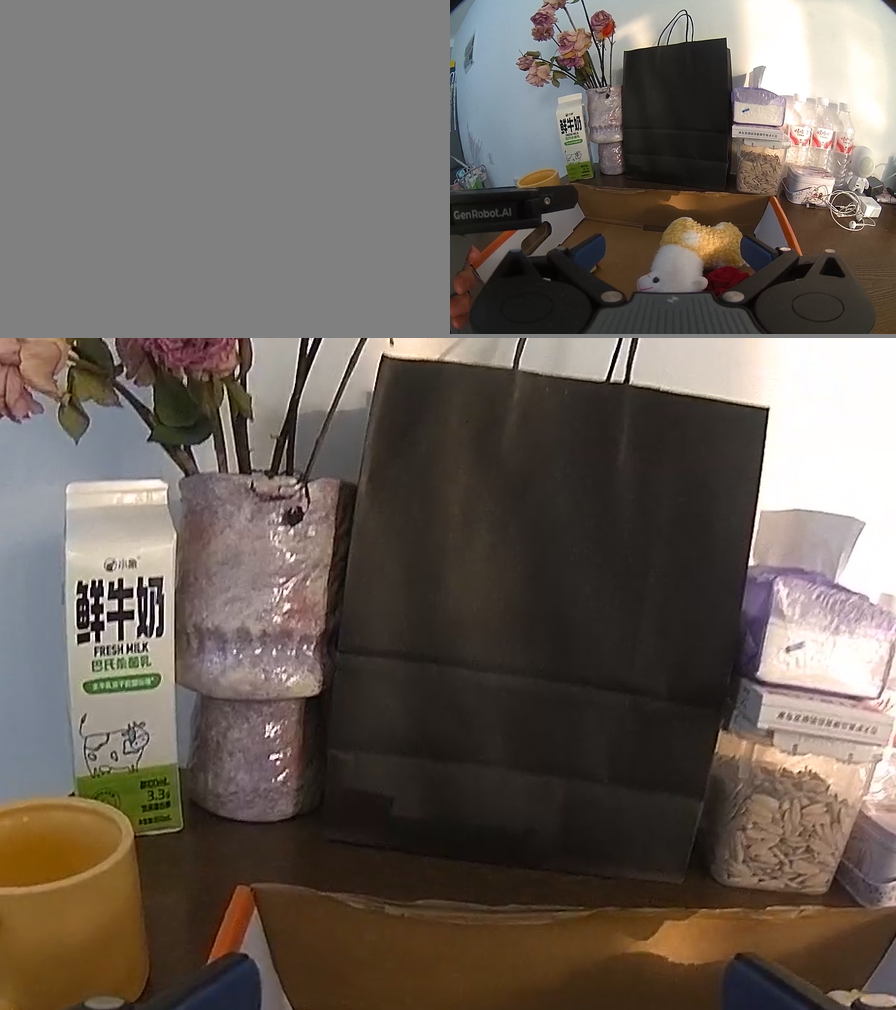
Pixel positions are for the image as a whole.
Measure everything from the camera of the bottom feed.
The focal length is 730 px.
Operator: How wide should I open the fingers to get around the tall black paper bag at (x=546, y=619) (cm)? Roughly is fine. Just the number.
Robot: 26
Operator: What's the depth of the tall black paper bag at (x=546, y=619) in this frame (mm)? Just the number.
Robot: 450
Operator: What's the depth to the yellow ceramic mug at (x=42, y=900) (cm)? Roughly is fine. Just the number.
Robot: 24
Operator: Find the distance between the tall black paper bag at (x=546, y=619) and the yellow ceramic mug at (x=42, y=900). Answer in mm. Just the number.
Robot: 332
